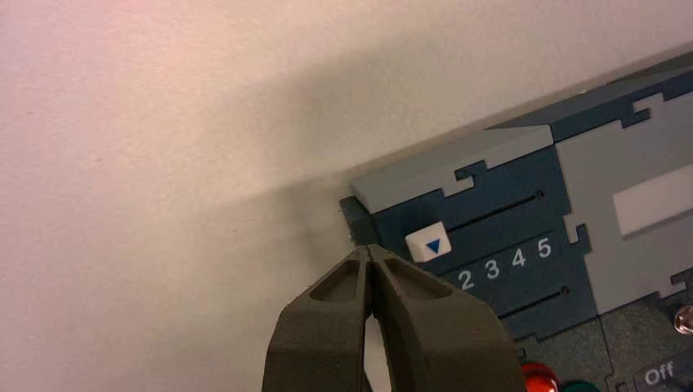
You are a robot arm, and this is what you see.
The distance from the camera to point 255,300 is 26.0 cm.
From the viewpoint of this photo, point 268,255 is 25.6 cm away.
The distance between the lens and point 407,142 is 25.4 cm.
